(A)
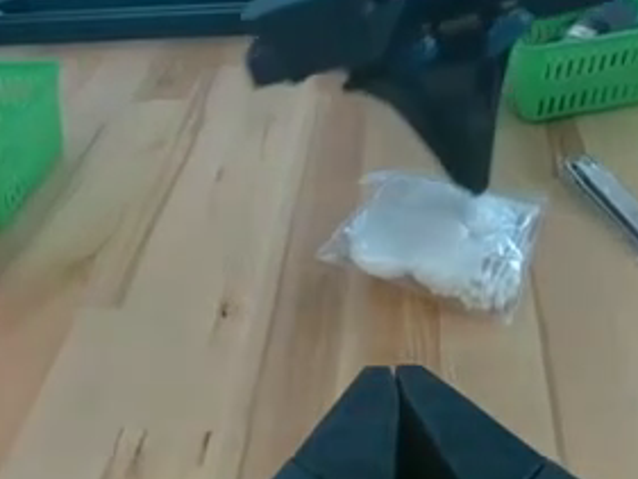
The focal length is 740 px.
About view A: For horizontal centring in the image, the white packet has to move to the left.
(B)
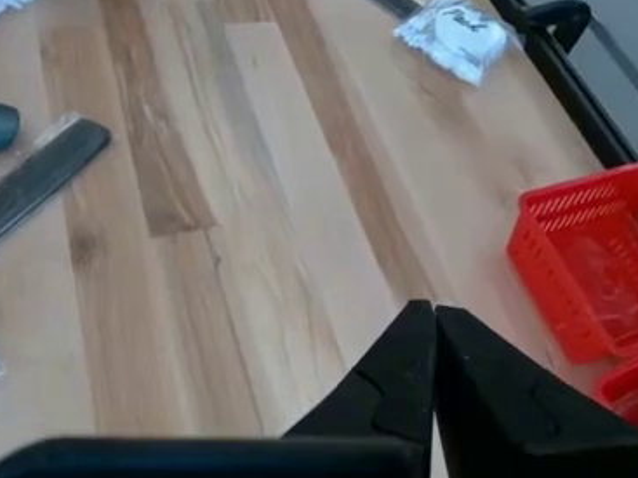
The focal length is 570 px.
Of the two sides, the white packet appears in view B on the right.
